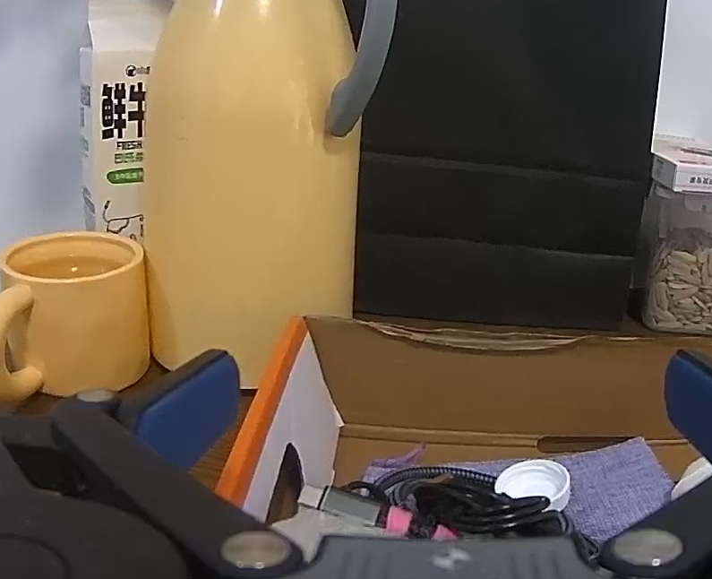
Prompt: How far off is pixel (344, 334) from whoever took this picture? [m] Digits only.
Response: 0.345

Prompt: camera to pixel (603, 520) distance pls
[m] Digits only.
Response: 0.253

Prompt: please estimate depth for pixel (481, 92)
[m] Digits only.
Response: 0.480

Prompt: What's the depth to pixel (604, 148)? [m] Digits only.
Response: 0.475

